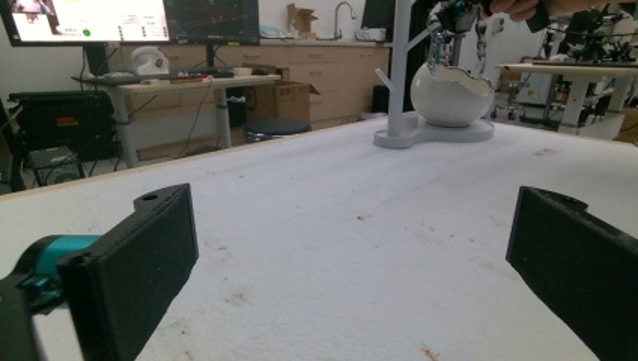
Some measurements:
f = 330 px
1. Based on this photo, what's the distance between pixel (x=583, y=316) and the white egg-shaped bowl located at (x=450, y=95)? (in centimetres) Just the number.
48.9
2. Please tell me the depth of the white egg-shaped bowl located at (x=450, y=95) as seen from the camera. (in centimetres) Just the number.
50.5
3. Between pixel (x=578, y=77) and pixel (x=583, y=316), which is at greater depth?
pixel (x=578, y=77)
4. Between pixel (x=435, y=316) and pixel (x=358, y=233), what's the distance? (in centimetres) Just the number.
9.0
